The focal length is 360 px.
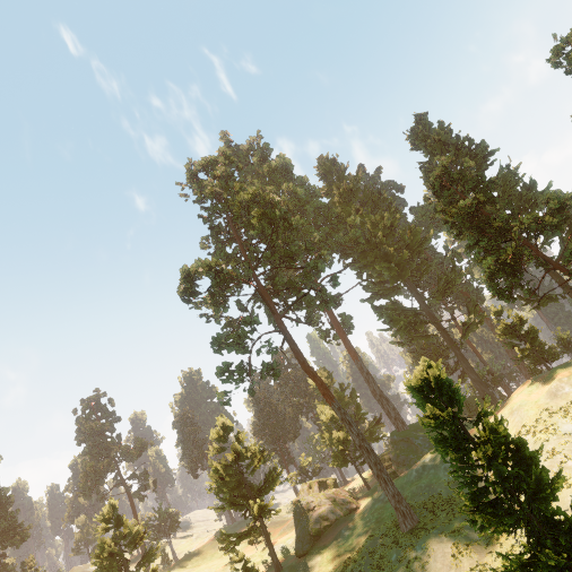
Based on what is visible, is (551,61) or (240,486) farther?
(240,486)

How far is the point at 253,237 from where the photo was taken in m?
44.0

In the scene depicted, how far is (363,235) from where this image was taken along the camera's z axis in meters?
55.8

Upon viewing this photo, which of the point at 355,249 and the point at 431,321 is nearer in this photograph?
the point at 431,321

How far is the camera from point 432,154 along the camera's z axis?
5255 centimetres

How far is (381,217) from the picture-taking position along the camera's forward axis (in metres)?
54.9

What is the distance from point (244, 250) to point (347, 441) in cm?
2842

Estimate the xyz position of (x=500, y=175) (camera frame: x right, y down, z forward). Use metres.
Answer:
(27.84, -14.31, 45.56)

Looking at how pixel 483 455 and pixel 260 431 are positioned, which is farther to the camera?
pixel 260 431

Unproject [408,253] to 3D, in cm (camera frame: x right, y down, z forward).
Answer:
(1762, -462, 5083)

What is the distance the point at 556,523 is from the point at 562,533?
121 cm

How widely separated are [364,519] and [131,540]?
26.4 meters

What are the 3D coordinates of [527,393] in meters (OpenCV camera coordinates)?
(25.65, 11.45, 36.38)

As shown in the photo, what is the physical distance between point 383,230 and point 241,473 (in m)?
38.5

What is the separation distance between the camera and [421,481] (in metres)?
35.1

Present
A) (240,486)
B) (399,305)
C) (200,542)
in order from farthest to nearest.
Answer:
1. (200,542)
2. (399,305)
3. (240,486)

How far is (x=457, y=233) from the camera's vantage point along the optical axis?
29.2 m

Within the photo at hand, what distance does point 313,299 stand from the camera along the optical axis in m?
43.4

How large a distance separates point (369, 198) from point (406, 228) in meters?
8.29

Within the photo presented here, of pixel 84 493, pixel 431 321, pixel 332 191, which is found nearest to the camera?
pixel 431 321

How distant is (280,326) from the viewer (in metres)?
38.8

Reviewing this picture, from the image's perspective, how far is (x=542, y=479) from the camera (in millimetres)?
11131

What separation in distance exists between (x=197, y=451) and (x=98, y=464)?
1785cm
